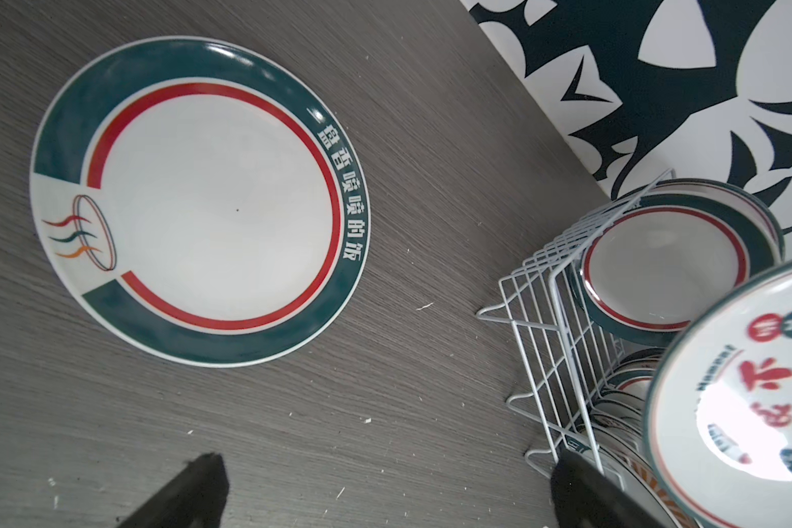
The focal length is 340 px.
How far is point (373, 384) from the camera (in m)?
0.31
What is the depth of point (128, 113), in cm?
19.4
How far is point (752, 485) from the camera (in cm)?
24.3
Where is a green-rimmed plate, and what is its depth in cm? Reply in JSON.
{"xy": [201, 201], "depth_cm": 21.6}
